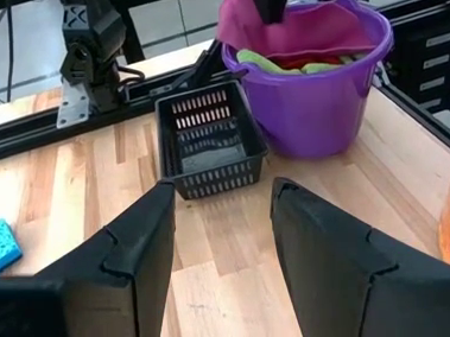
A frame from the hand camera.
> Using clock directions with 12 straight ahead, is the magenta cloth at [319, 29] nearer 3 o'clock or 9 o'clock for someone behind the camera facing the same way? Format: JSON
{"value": "3 o'clock"}
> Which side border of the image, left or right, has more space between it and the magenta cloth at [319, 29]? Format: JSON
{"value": "left"}
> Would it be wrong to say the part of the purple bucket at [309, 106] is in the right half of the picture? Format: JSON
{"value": "no"}
